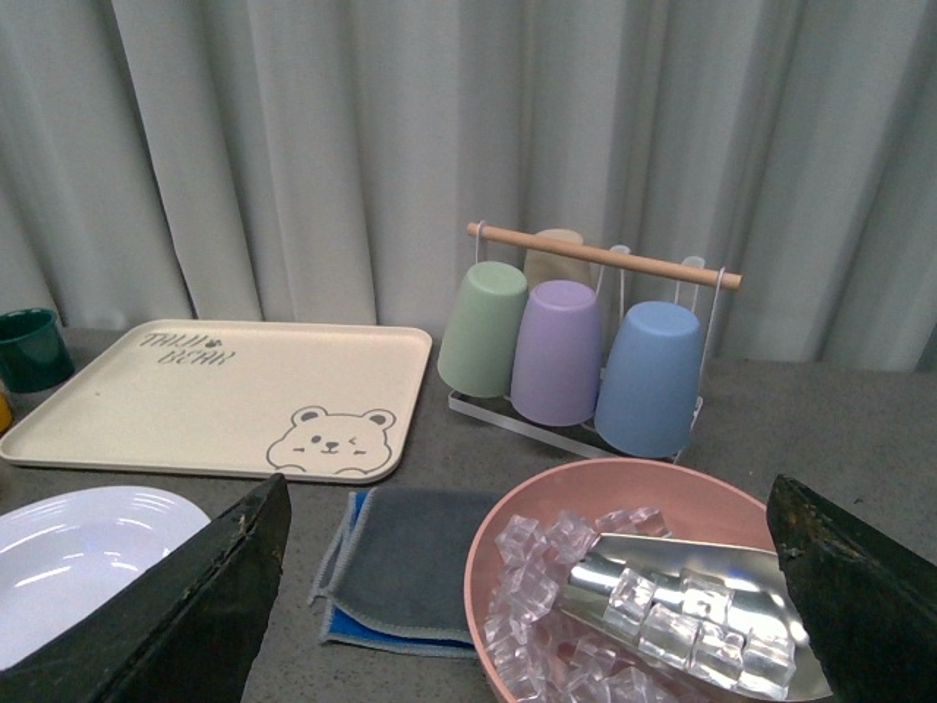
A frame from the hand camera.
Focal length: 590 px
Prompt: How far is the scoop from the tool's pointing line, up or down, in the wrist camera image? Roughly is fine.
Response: down by 19 cm

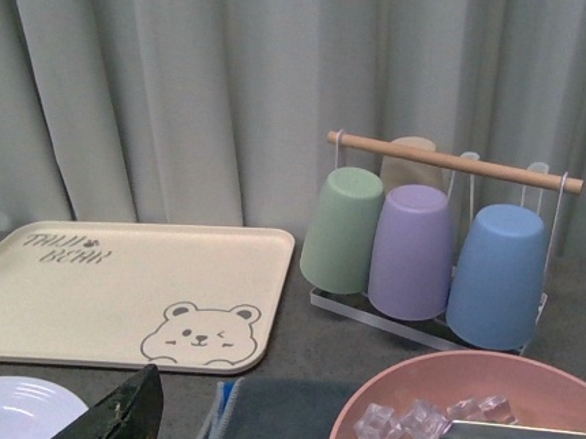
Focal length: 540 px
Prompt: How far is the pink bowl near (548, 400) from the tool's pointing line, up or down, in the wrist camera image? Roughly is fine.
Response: down by 20 cm

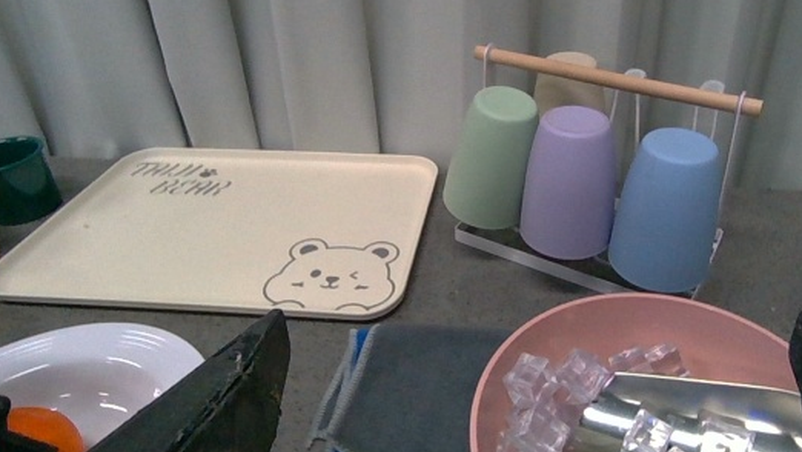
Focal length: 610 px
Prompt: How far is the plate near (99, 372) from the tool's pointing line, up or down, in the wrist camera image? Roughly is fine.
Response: down by 26 cm

